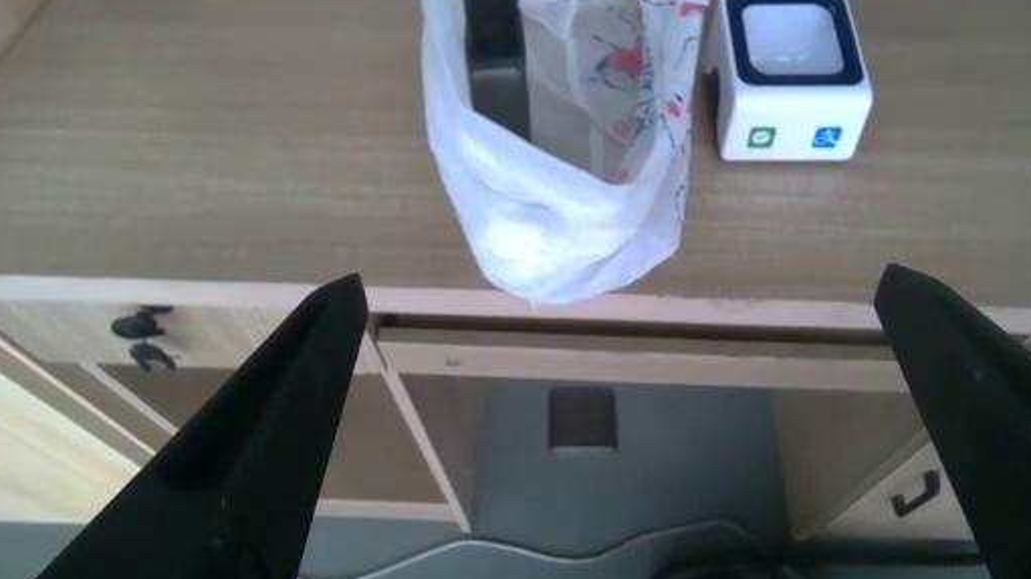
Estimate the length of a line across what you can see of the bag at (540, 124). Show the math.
True span ≈ 14.0 cm
Endpoints: (428, 124), (691, 124)
Span in pixels = 691 - 428 = 263 px
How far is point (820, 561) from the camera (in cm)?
102.0
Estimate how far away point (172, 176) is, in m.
0.468
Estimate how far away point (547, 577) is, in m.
1.009
